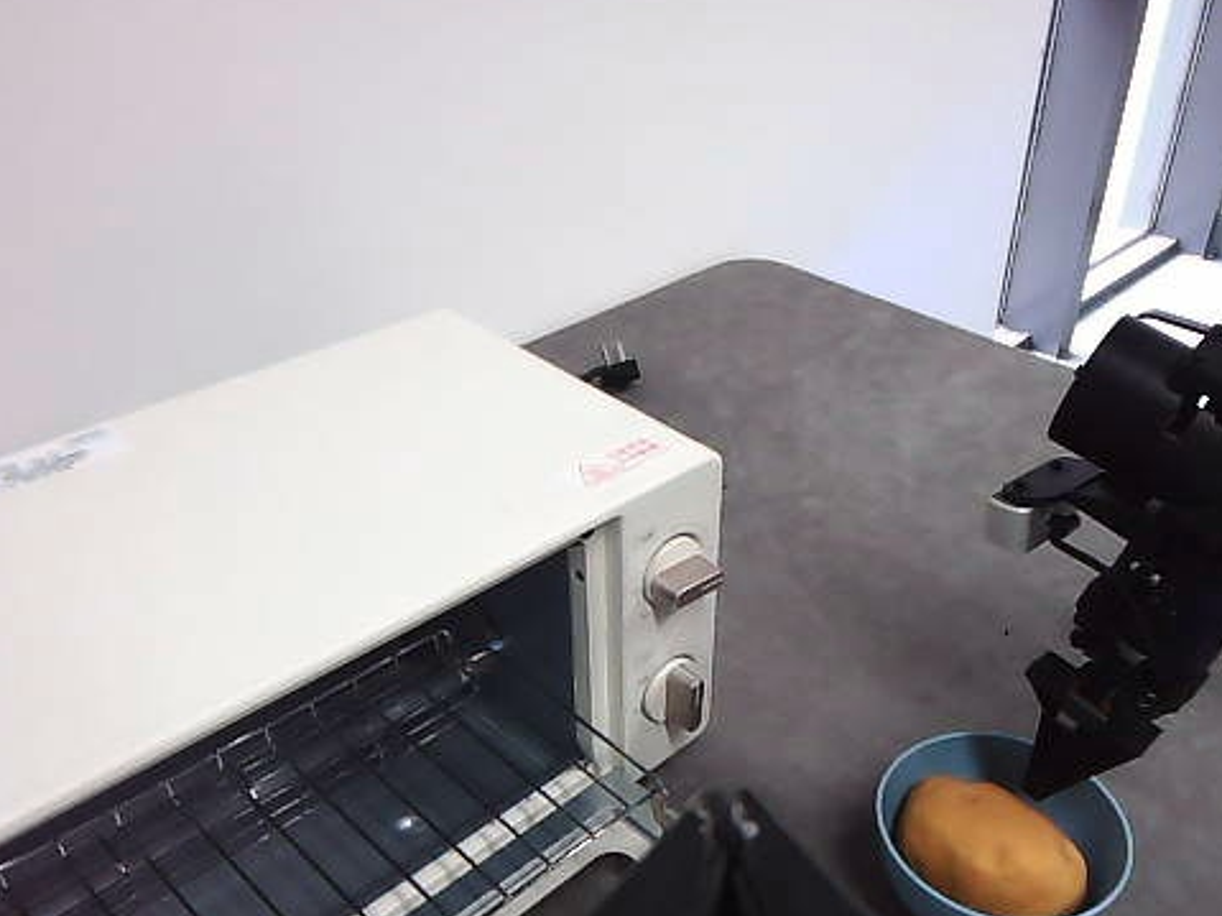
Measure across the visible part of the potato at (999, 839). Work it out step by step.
Physical size ≈ 5.9 cm
Edges: (967, 905), (1020, 800)
Apparent size = √((1020 - 967)² + (905 - 800)²) = 118 px
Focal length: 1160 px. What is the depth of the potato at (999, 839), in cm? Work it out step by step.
Distance from the camera = focal length · physical size / apparent size = 1160 · 5.9 / 118 = 58.0 cm
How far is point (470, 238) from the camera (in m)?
0.99
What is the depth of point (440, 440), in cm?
52.3
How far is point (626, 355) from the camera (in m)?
1.07
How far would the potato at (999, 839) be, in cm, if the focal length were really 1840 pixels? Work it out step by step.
Distance from the camera = focal length · physical size / apparent size = 1840 · 5.9 / 118 = 92.0 cm
